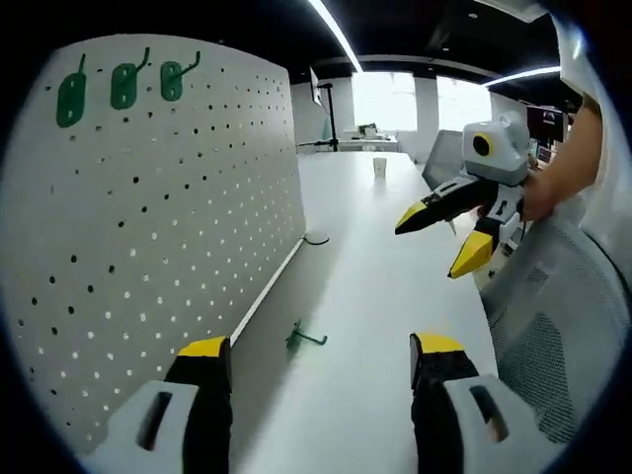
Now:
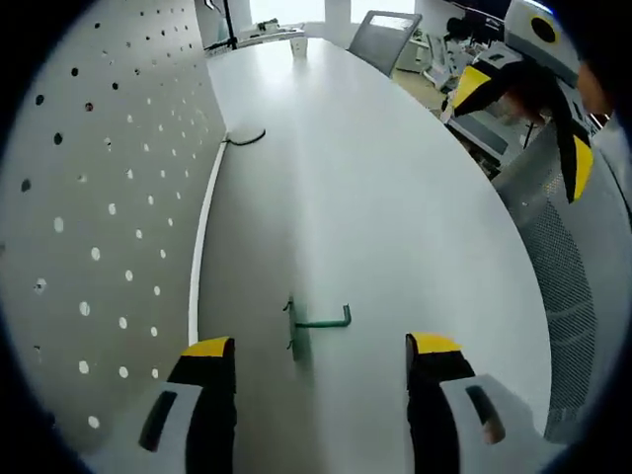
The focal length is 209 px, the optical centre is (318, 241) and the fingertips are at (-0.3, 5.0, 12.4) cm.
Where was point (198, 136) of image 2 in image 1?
[278, 223]
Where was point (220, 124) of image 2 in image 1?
[301, 220]
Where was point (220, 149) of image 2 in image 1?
[297, 244]
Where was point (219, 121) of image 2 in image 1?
[300, 217]
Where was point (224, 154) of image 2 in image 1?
[299, 248]
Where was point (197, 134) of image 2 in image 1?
[278, 221]
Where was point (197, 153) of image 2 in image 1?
[273, 237]
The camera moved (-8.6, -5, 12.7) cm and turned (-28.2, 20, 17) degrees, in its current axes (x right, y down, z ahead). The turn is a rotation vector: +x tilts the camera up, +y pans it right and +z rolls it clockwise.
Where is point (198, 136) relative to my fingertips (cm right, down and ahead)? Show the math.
In image 1: (278, 223)
Lens distortion: too large to triangulate
Depth by eye ≈ 16.8 cm
Right of the camera ≈ -12.2 cm
Down from the camera ≈ -10.7 cm
From the fingertips = (right, down, depth) - fingertips = (-12.2, -10.7, 16.8) - (-0.3, 5.0, 12.4) = (-11.9, -15.7, 4.4) cm
If I closed now, would that point be between the fingertips? no
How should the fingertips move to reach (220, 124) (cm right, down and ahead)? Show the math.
In image 1: (301, 220)
Lens distortion: too large to triangulate
Depth by eye ≈ 22.8 cm
Right of the camera ≈ -13.2 cm
Down from the camera ≈ -15.8 cm
From the fingertips = (right, down, depth) - fingertips = (-13.2, -15.8, 22.8) - (-0.3, 5.0, 12.4) = (-12.9, -20.8, 10.4) cm
If I closed now, would that point be between the fingertips? no
